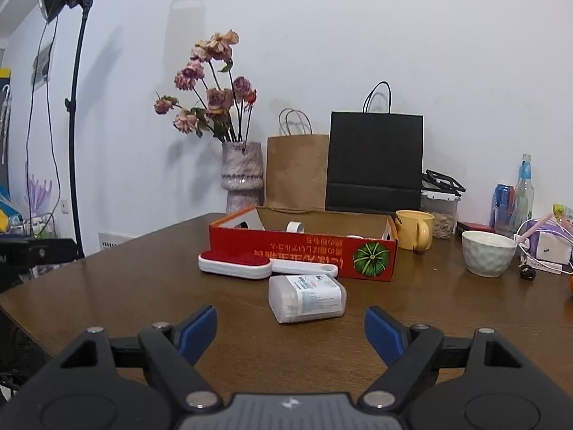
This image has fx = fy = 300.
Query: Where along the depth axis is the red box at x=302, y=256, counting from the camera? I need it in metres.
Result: 0.502 metres.
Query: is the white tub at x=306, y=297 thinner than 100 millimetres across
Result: Yes.
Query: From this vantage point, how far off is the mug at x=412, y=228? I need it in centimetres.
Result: 63.8 centimetres.
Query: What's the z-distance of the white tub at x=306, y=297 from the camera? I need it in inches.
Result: 14.0 inches.
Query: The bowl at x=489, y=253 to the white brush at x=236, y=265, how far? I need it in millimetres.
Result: 443 millimetres.
